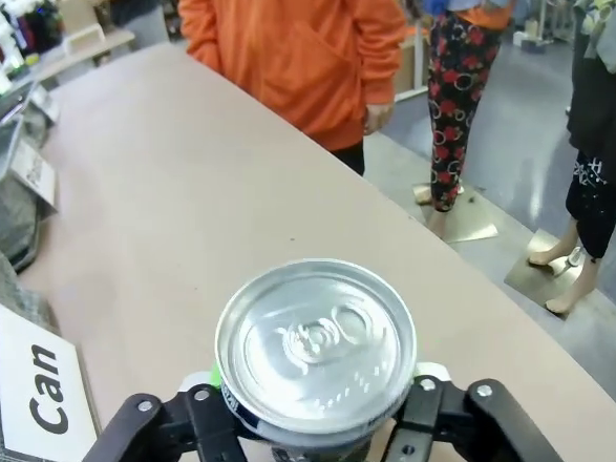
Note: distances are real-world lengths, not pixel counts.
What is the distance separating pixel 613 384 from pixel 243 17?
1544 mm

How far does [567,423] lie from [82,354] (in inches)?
13.55

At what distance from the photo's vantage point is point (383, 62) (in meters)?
0.72

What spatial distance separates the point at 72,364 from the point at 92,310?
6.0 cm

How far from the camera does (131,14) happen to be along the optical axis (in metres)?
1.93

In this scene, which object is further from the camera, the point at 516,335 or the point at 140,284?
the point at 140,284

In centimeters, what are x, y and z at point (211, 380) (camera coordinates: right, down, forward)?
(-2.9, 4.5, 10.6)

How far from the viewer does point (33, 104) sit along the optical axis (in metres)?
0.55

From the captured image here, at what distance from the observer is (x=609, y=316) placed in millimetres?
1117

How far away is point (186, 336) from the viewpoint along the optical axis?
255 mm

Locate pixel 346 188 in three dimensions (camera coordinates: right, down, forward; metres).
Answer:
(0.036, -0.040, 0.355)

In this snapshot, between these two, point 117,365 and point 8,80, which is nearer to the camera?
point 117,365

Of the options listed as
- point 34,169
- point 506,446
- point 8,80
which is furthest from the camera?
point 8,80

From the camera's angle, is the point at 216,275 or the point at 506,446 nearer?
the point at 506,446

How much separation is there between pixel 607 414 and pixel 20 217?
0.52m

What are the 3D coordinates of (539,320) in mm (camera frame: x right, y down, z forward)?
(841, 318, 1177)

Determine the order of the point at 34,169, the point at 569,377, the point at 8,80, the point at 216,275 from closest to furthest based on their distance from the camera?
1. the point at 569,377
2. the point at 216,275
3. the point at 34,169
4. the point at 8,80

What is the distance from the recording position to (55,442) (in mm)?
158

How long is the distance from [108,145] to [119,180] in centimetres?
11.6

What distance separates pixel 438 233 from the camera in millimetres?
1533

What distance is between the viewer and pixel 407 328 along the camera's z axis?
4.03 inches

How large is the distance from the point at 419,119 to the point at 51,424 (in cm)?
235.8

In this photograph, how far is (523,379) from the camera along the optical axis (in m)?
0.20
